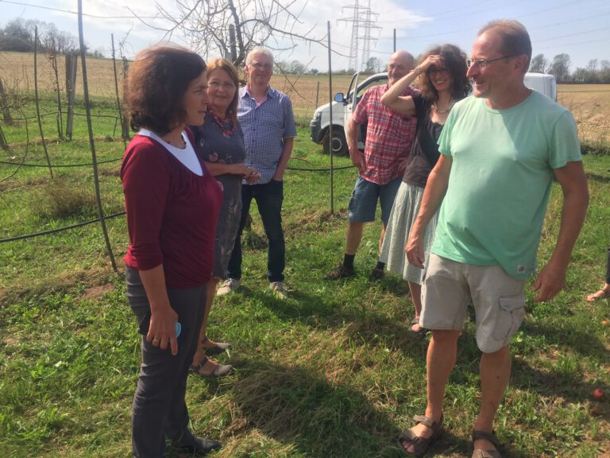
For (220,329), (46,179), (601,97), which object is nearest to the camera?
(220,329)

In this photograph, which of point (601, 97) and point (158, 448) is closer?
point (158, 448)

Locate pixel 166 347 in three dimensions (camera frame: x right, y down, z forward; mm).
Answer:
(-504, 431, 1687)

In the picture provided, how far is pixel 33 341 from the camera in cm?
306

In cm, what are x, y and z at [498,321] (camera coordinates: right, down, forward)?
(79, 38, 188)

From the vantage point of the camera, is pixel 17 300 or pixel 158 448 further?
pixel 17 300

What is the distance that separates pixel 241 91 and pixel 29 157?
754 centimetres

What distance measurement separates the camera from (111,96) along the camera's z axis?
18047 mm

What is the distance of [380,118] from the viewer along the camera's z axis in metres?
3.35

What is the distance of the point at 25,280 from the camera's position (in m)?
3.92

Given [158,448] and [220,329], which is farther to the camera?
[220,329]

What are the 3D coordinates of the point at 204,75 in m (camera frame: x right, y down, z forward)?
(-0.35, -0.54, 1.64)

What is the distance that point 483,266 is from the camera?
188cm

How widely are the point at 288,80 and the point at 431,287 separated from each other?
3.98 meters

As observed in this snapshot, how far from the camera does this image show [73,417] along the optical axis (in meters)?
2.33

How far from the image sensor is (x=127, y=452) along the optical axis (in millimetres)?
2084

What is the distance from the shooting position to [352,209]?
369cm

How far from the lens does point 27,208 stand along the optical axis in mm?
5777

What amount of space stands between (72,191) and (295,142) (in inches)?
304

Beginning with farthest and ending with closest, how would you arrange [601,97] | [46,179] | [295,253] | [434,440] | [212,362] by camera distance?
[601,97], [46,179], [295,253], [212,362], [434,440]

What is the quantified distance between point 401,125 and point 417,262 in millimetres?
1360

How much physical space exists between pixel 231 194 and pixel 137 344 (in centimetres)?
114

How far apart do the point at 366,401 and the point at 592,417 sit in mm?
1147
